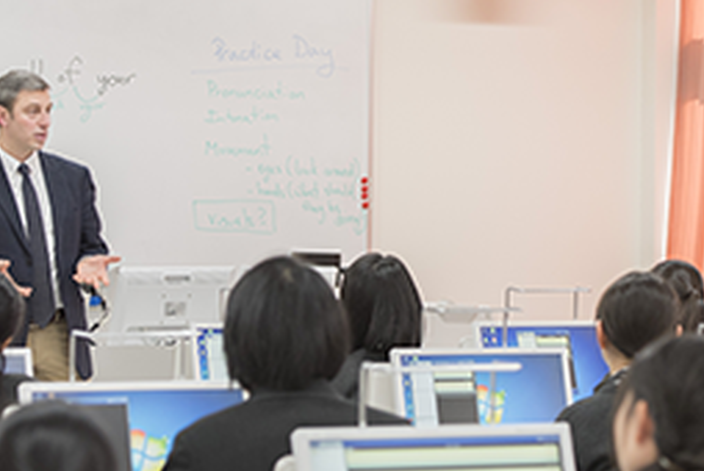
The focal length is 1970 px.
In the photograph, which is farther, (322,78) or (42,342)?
(322,78)

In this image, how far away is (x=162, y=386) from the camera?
164 inches

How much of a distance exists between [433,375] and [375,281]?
1.46ft

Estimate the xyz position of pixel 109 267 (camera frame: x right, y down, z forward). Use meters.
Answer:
(-0.79, 0.10, 6.44)

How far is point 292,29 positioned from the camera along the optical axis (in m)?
9.59

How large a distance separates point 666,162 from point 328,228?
2.01 metres

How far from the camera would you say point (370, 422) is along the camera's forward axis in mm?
3692

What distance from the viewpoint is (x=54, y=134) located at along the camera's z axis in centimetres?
930

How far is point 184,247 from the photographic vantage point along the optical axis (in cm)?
949

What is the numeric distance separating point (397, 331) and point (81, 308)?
63.0 inches

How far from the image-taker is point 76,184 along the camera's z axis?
6.35m

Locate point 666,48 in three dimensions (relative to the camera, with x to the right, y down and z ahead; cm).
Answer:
(168, -100, 1042)

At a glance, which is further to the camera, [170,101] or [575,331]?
[170,101]

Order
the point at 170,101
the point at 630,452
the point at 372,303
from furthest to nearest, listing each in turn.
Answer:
the point at 170,101 > the point at 372,303 > the point at 630,452

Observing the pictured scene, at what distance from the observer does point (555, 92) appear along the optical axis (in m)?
10.2

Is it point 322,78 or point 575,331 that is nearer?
point 575,331

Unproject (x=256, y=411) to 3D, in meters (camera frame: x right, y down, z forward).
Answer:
(-0.16, 0.30, 3.35)

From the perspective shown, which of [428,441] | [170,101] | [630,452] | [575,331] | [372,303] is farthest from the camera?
[170,101]

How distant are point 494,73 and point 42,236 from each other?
4.20m

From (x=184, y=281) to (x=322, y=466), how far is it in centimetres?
377

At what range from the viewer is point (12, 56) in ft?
30.1

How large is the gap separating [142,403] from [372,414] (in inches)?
24.9

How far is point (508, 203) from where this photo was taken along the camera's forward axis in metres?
10.1
